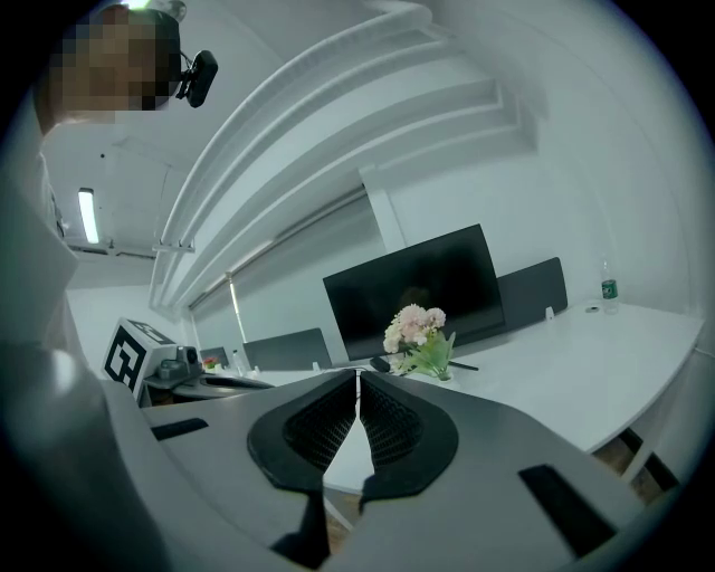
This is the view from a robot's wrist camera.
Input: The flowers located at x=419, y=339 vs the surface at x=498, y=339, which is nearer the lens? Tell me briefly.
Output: Should be the flowers located at x=419, y=339.
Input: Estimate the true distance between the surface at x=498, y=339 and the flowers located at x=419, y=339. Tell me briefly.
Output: Around 0.529 meters.
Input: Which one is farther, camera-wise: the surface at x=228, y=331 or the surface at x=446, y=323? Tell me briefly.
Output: The surface at x=228, y=331.
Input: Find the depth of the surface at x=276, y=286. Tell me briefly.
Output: It's roughly 1.312 meters from the lens.
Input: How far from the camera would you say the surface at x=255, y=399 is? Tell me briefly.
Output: Roughly 0.063 meters from the viewpoint.
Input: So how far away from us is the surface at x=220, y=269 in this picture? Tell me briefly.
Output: Depth: 1.517 meters.
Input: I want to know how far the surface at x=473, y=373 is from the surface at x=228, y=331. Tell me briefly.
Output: It comes to 2.305 meters.
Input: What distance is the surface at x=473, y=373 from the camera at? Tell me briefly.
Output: Looks like 0.443 meters.
